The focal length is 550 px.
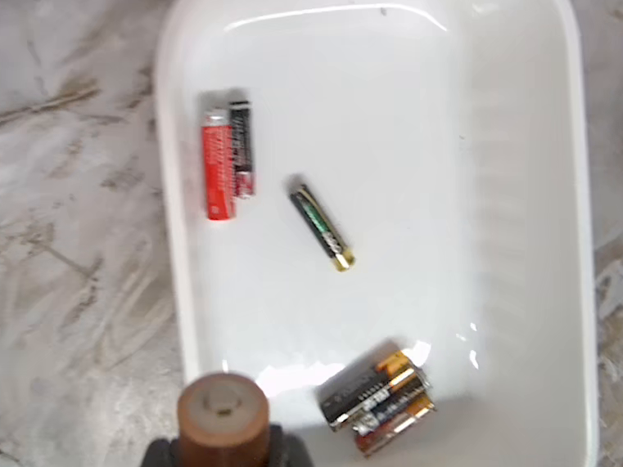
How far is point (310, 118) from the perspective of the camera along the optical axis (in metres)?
0.26

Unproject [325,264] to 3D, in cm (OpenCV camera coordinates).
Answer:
(0.5, 1.3, 27.9)

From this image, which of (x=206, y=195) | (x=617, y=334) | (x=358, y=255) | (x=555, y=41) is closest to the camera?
(x=555, y=41)

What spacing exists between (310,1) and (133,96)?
0.09m

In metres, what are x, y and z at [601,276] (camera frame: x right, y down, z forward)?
(0.149, 0.019, 0.323)

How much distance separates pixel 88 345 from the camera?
0.26m

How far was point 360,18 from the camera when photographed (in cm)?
26.1

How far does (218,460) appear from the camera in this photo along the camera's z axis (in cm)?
8.5

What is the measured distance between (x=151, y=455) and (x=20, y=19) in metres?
0.21

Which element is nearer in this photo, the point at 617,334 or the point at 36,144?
the point at 36,144

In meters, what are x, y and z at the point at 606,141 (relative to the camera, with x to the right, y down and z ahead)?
(0.150, -0.047, 0.310)

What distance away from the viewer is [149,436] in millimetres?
275

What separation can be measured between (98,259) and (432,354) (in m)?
0.17

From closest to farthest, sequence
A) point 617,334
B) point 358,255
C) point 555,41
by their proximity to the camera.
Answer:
1. point 555,41
2. point 358,255
3. point 617,334

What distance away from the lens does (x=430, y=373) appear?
30.5cm

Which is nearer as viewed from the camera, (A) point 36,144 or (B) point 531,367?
(A) point 36,144

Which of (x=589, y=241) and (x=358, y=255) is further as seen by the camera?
(x=358, y=255)

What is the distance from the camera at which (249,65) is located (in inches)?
9.88

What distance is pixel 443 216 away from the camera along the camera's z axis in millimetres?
291

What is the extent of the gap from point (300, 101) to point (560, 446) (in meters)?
0.17

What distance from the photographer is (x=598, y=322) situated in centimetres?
32.8

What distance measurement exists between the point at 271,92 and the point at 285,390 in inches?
5.41

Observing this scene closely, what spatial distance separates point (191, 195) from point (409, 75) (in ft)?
0.39
